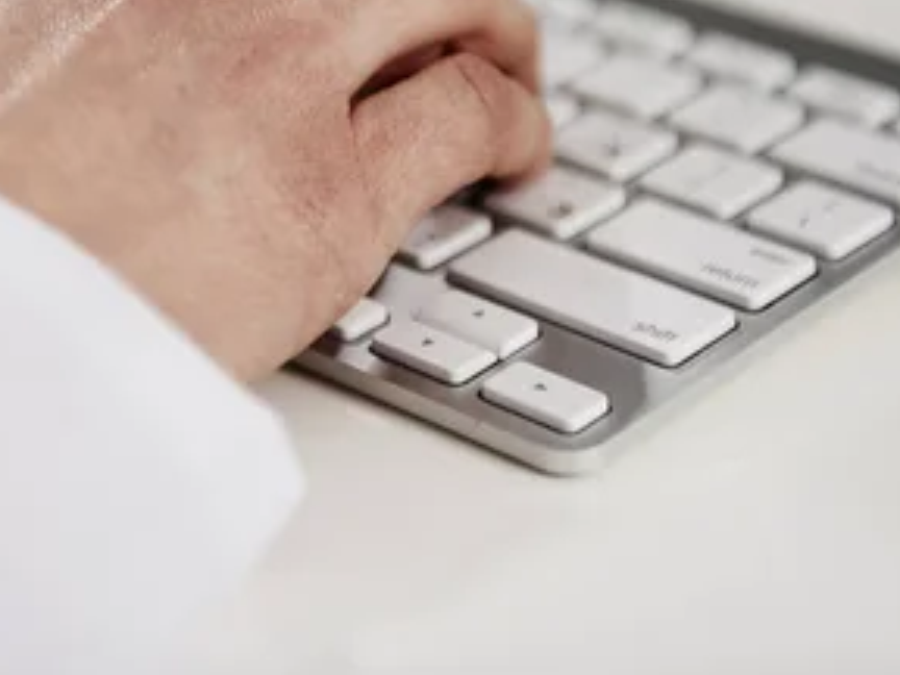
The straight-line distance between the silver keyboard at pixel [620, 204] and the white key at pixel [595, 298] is 2.8 cm.
